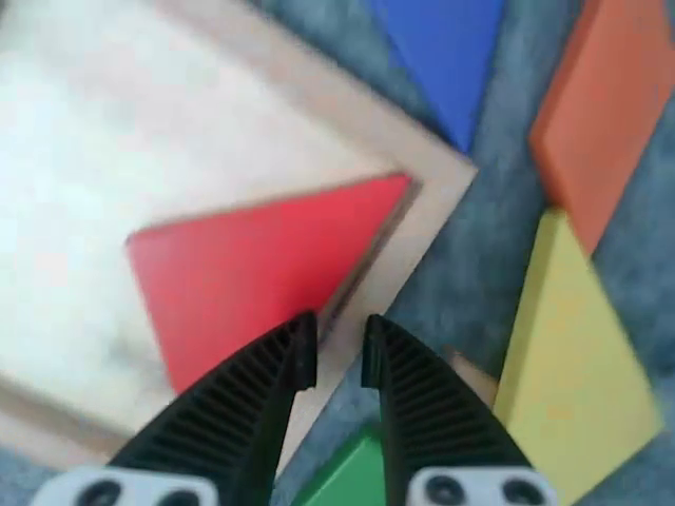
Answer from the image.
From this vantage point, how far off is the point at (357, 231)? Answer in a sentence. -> The depth of the point at (357, 231) is 12.0 cm.
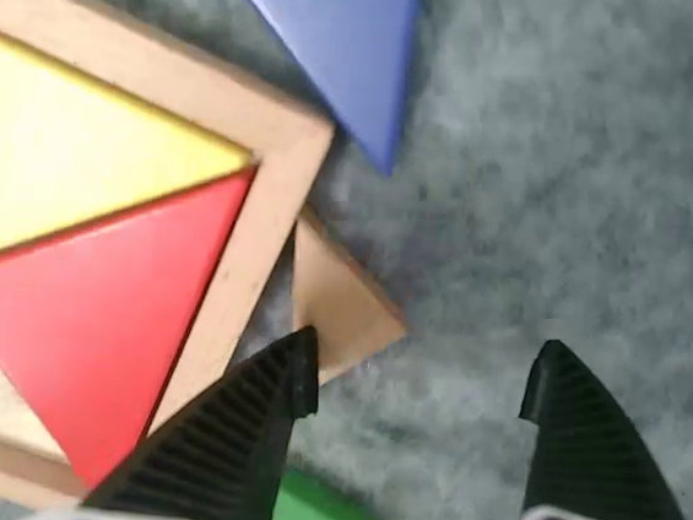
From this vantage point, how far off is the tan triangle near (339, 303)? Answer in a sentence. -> The depth of the tan triangle near (339, 303) is 11.6 cm.
